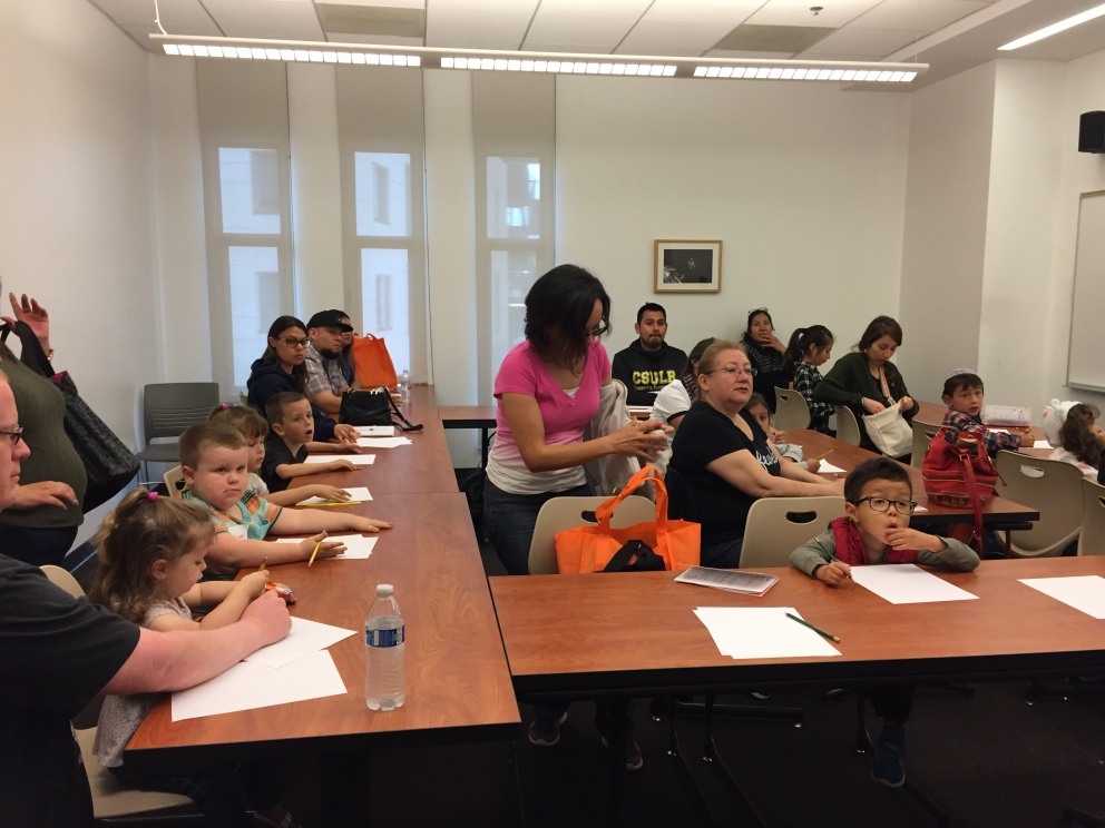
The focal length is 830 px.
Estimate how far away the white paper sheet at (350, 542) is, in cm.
233.0
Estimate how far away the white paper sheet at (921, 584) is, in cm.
212.2
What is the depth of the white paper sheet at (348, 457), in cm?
371.3
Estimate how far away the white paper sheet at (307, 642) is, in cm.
162.2
